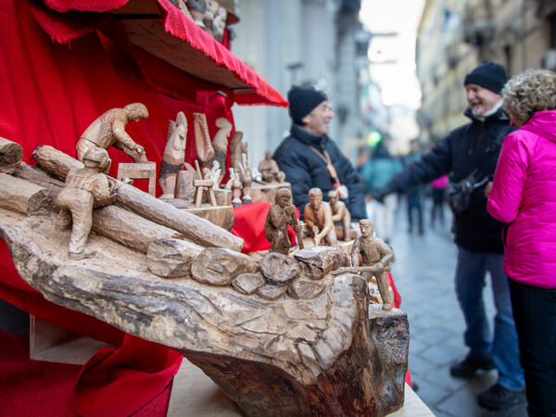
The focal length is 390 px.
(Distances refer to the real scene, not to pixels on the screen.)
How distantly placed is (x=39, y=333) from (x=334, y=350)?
5.79ft

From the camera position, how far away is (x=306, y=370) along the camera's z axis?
4.56ft

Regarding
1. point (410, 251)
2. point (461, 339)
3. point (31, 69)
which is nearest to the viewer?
point (31, 69)

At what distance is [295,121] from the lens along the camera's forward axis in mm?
3600

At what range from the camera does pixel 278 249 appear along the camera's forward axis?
2.05 m

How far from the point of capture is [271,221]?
2051 mm

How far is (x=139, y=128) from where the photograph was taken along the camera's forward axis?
2479 millimetres

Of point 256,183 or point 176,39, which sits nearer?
point 176,39

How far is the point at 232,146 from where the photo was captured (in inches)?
123

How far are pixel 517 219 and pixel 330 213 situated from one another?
110cm

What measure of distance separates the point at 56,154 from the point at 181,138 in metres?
0.73

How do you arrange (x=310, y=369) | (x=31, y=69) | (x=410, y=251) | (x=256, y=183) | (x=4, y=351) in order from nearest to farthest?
(x=310, y=369), (x=31, y=69), (x=4, y=351), (x=256, y=183), (x=410, y=251)

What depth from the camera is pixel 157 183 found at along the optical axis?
95.8 inches

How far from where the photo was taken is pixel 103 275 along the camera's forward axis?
1.40 meters

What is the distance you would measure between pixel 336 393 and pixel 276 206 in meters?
0.94

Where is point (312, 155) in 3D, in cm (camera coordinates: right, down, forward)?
(30, -46, 338)

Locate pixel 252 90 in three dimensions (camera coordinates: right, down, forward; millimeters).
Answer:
(-219, -1014, 3375)

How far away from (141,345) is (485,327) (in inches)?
116

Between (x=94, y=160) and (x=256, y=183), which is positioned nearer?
(x=94, y=160)

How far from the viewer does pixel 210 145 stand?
277 cm

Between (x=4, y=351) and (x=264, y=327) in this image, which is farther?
(x=4, y=351)

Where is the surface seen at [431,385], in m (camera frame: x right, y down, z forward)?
(1.34, 1.55, 3.44)

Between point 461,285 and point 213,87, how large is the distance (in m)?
2.68
